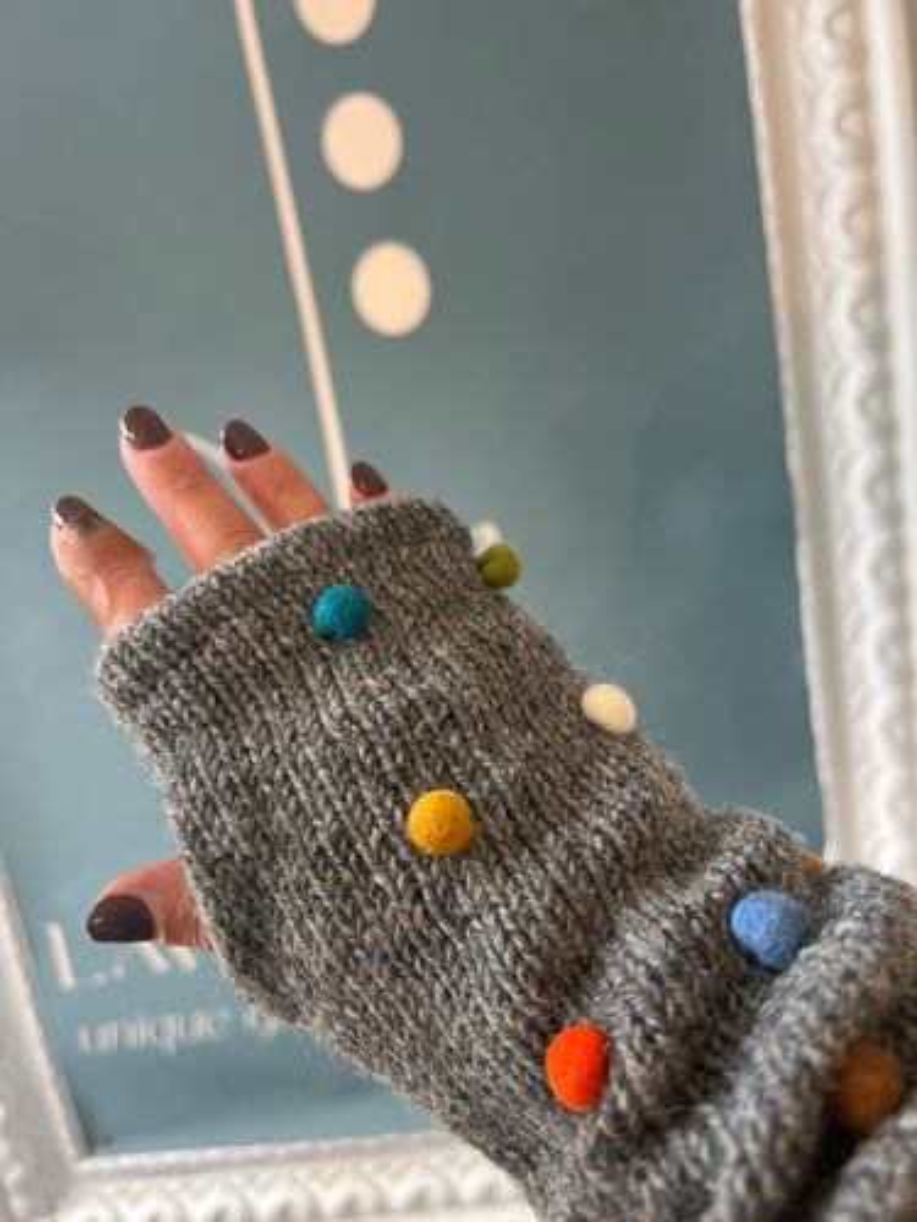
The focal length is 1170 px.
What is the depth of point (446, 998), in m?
0.234
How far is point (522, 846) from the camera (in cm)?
23.7
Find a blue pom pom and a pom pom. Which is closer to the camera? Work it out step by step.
Blue pom pom: pixel (771, 927), depth: about 21.7 cm
Pom pom: pixel (866, 1088), depth: about 19.6 cm
Compare the depths: 19.6 < 21.7
Closer to the camera: pom pom
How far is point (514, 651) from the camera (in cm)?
26.0
